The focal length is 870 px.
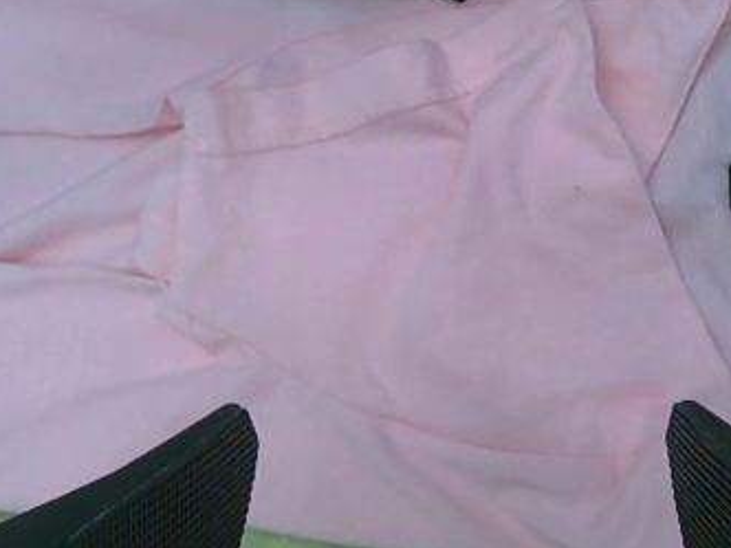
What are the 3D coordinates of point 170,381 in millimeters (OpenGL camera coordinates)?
(-73, -41, -343)

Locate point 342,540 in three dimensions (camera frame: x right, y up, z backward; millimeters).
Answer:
(-8, -95, -311)

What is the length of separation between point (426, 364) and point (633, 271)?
0.267 feet

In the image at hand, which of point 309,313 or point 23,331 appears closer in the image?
point 309,313

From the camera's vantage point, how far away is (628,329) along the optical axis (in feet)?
0.972

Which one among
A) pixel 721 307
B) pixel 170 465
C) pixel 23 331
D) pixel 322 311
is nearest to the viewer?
pixel 170 465

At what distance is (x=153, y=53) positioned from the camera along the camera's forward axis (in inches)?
14.73

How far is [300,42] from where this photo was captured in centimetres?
35.6

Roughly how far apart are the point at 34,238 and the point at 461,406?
0.620 ft

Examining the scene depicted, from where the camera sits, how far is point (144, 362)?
34.8cm

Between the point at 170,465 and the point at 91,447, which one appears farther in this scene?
the point at 91,447

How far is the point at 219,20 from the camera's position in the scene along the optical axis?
368 mm

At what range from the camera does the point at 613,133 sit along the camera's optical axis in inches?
12.13

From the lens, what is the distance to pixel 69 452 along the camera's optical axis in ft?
1.145

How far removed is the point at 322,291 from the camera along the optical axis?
33.3cm

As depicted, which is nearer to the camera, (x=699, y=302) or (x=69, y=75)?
(x=699, y=302)

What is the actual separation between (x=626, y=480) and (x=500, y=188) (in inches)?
4.51

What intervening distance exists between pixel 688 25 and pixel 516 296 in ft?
0.374

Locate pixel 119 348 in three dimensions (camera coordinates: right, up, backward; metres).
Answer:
(-0.094, -0.029, -0.352)

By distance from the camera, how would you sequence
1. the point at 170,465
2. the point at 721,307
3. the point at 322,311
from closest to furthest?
the point at 170,465 → the point at 721,307 → the point at 322,311

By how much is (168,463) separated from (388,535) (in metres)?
0.201

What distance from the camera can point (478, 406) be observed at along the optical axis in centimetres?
30.7

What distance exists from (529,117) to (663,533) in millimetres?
157
